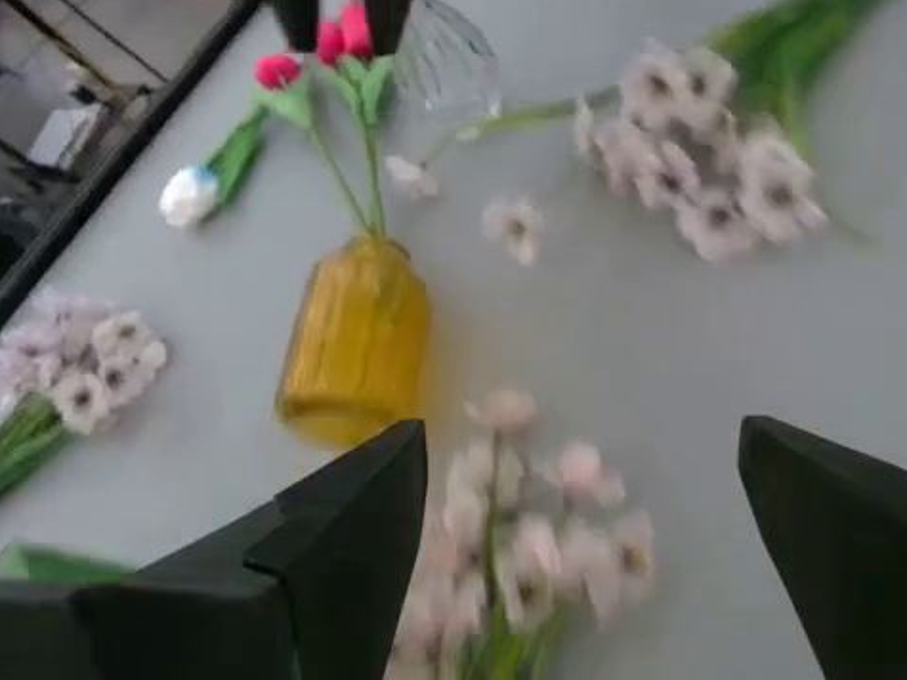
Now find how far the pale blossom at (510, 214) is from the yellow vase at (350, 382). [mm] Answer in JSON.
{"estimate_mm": 104}
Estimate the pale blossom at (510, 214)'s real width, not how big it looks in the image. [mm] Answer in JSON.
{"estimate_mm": 26}
